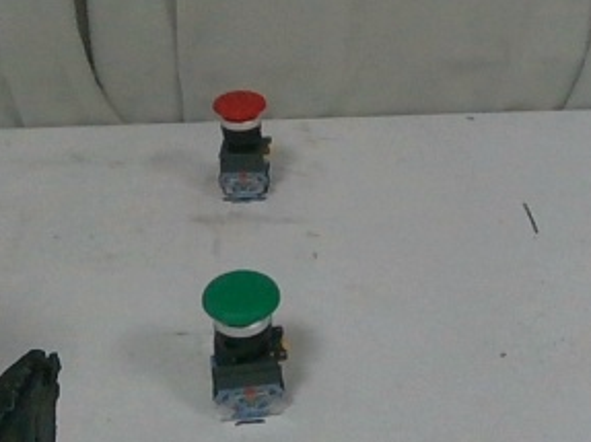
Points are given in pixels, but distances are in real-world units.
dist the spot at (95, 167) to the spot at (180, 15) - 0.142 metres
less depth (the spot at (40, 167) vs the spot at (303, 309)) - the spot at (303, 309)
extra camera distance the spot at (95, 167) compared to the spot at (589, 371) - 0.202 metres
depth at the spot at (180, 15) - 0.648 metres
depth to the spot at (159, 138) - 0.707 metres
the spot at (50, 48) depth estimate - 0.666 metres
